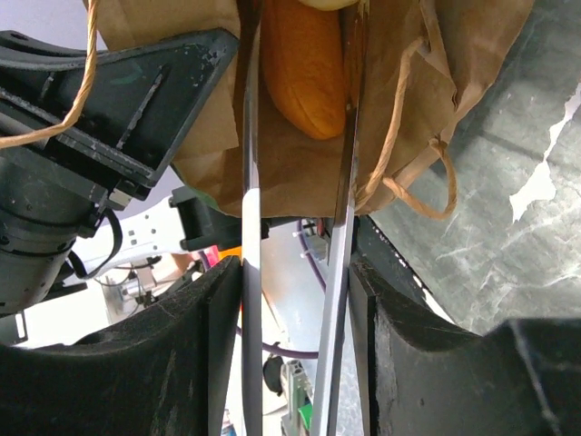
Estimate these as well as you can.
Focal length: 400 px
Is the paper bag near 467,29 sitting left or right of the fingertips? Format: JSON

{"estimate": "right"}

Along the gripper's pointing direction, how far is the fingertip plane from the paper bag near 467,29? I need it in metres. Format: JSON

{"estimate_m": 0.115}

